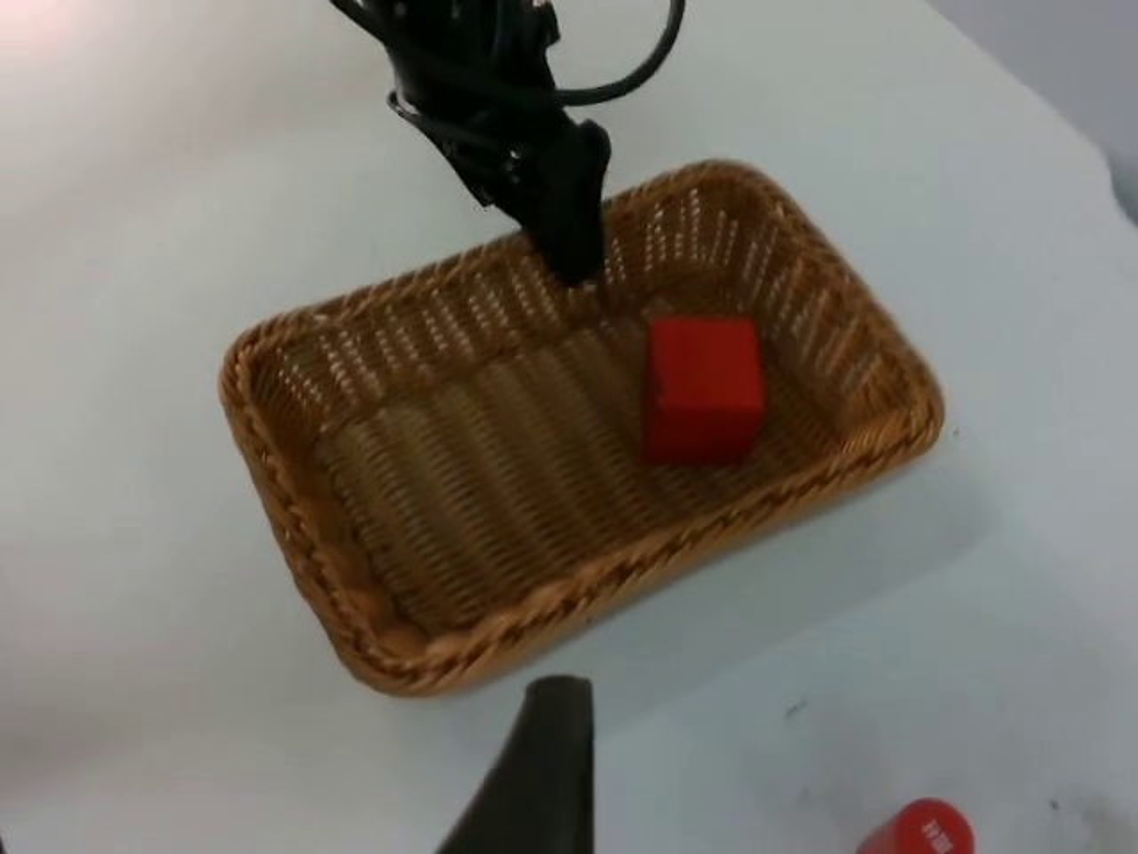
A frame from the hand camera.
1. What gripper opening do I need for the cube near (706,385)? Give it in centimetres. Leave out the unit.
5
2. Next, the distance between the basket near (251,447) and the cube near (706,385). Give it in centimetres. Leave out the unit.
20
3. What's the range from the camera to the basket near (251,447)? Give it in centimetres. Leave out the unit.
46
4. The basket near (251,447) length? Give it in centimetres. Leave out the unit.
30
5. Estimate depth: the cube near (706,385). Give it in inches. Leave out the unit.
19
